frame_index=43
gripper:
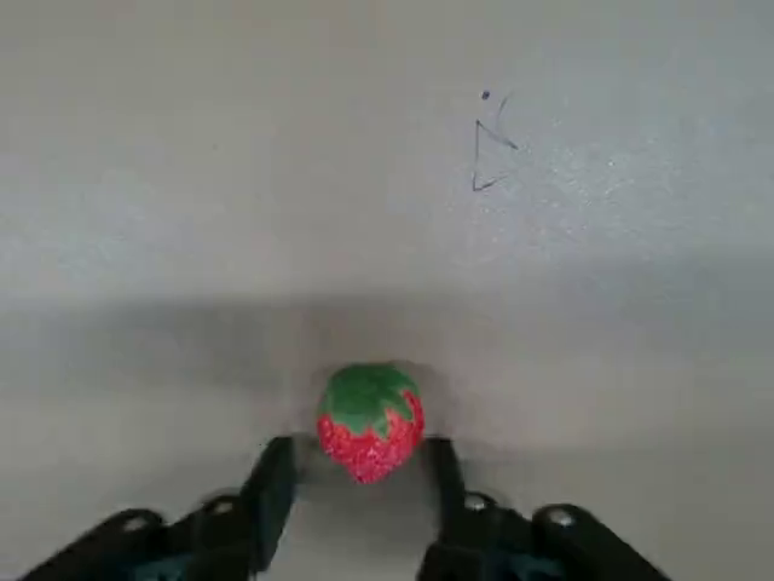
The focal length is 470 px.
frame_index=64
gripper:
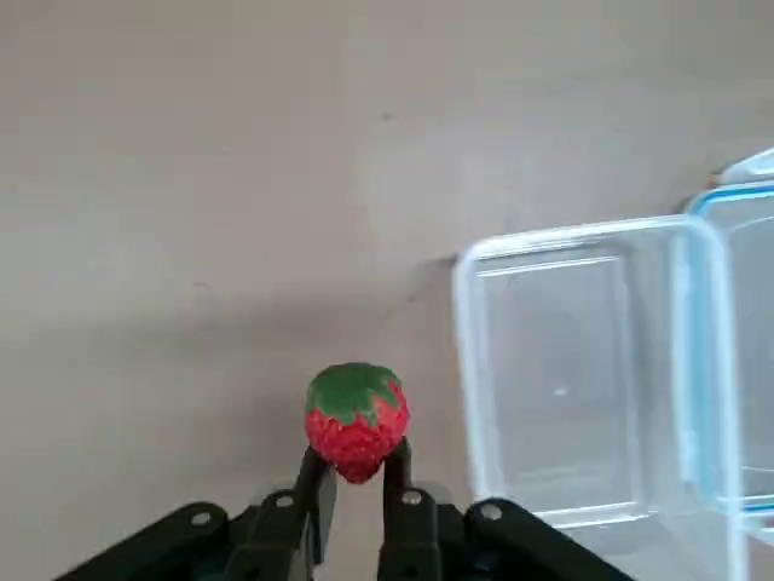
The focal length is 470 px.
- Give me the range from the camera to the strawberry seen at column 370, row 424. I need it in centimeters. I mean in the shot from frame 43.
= 13.2
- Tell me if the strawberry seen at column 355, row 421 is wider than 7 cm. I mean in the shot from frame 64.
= Nope.
